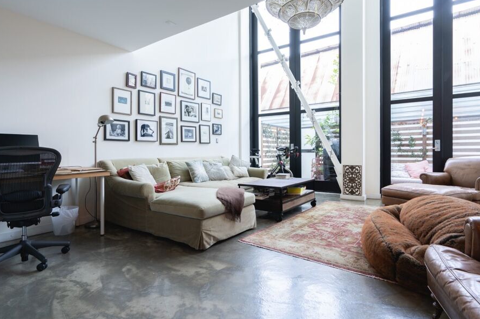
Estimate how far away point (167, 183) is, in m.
3.582
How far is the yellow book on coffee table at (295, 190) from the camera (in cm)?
404.3
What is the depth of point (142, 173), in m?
3.492
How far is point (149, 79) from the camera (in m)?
4.363
